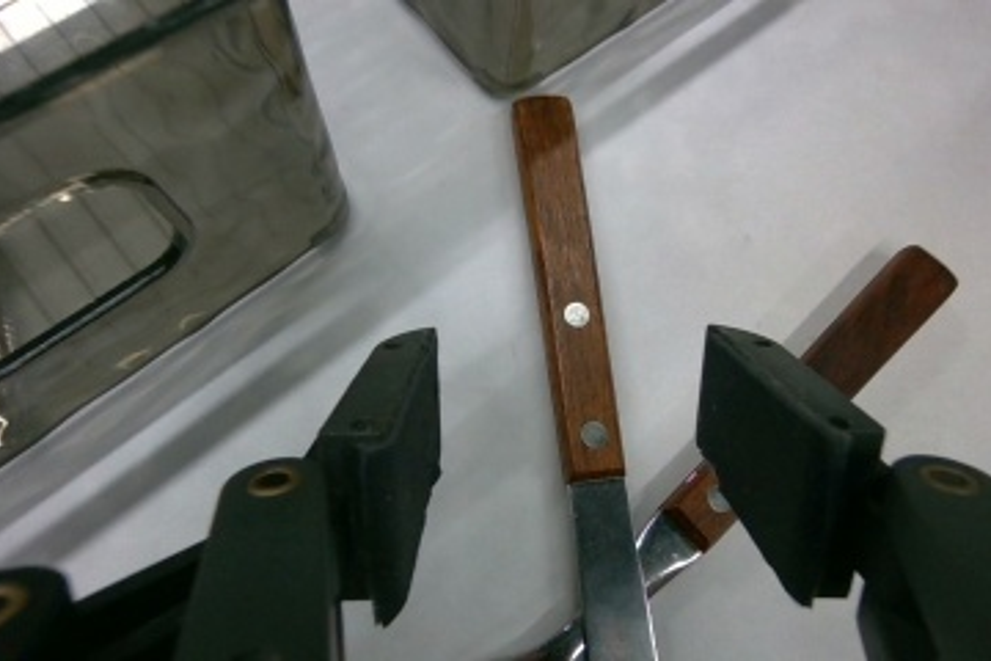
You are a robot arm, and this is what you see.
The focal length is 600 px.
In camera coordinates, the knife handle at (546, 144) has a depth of 6 inches.
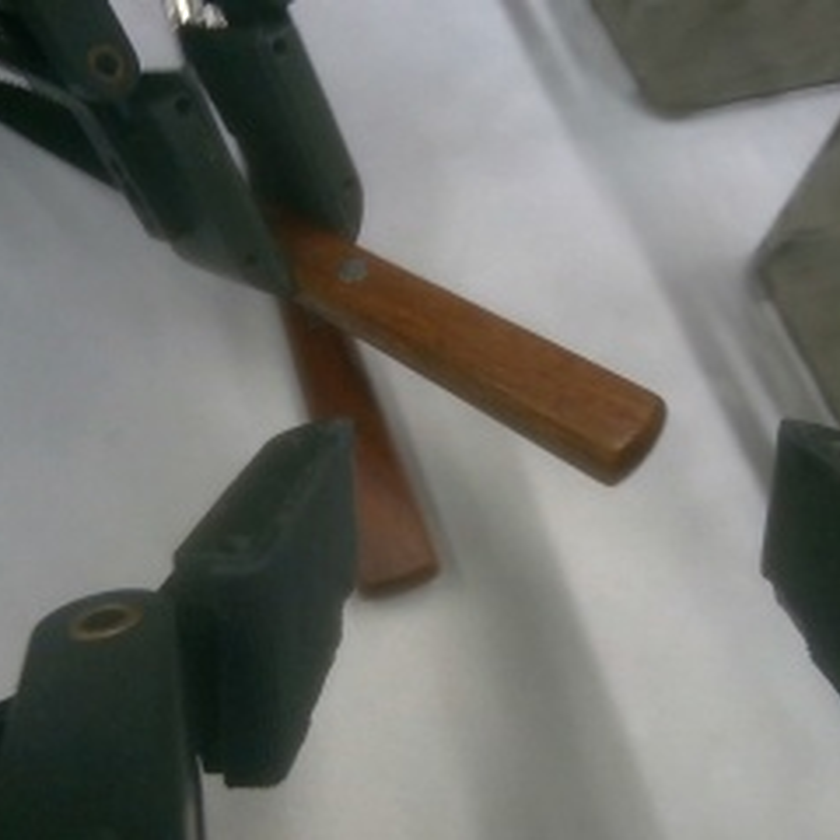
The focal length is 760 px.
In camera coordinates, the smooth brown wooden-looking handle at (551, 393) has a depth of 5 inches.
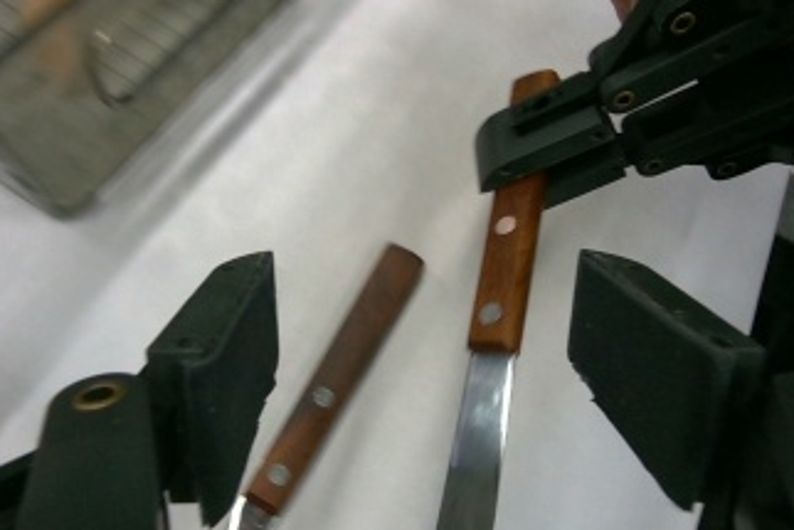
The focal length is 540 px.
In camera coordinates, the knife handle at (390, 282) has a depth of 7 inches.
